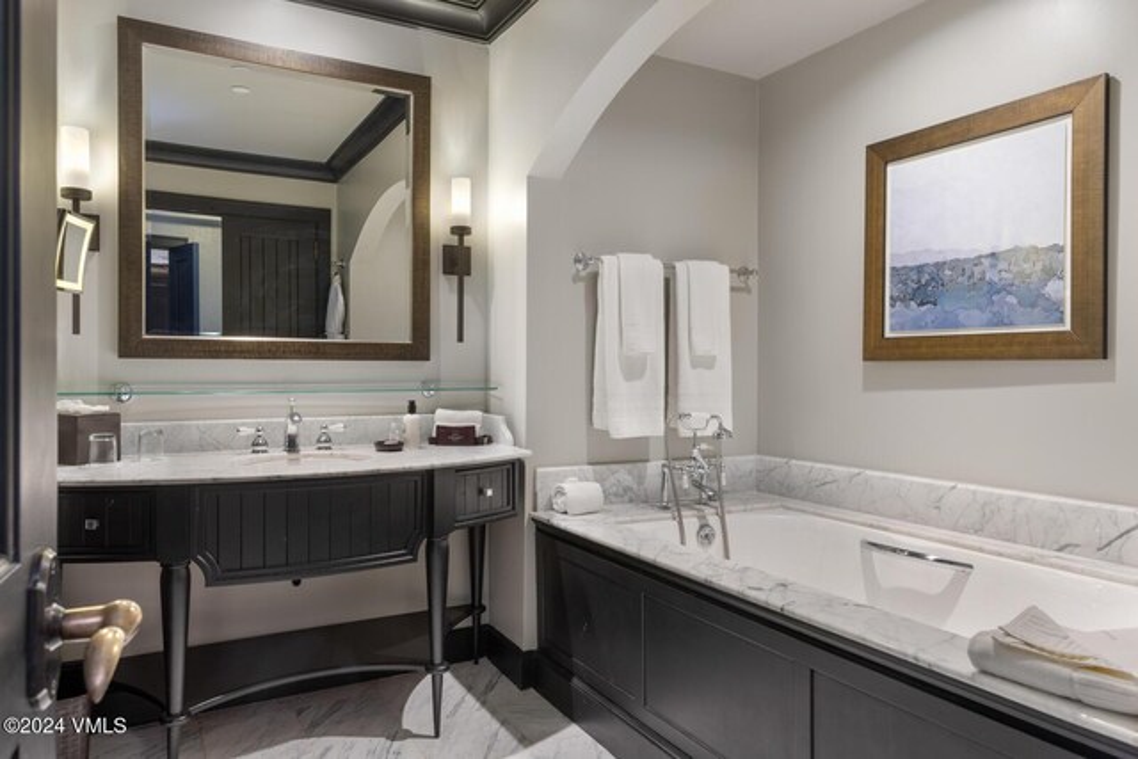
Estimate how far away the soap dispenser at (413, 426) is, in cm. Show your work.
Edges: (411, 399), (413, 447)
Real span ≈ 17.5 cm
Span in pixels = √((413 - 411)² + (447 - 399)²) = 48 px
Focal length ≈ 740 px
Distance from the camera = focal length · real span / span in pixels = 740 · 17.5 / 48 = 269.8 cm
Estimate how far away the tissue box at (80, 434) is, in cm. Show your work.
Edges: (57, 438), (120, 438)
Real span ≈ 17.8 cm
Span in pixels = 120 - 57 = 63 px
Distance from the camera = focal length · real span / span in pixels = 740 · 17.8 / 63 = 209.1 cm
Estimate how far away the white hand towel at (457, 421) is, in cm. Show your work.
Edges: (433, 422), (483, 422)
Real span ≈ 18.8 cm
Span in pixels = 483 - 433 = 50 px
Distance from the camera = focal length · real span / span in pixels = 740 · 18.8 / 50 = 278.2 cm
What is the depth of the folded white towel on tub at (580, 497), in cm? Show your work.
Edges: (551, 499), (604, 499)
Real span ≈ 19.4 cm
Span in pixels = 604 - 551 = 53 px
Distance from the camera = focal length · real span / span in pixels = 740 · 19.4 / 53 = 270.9 cm
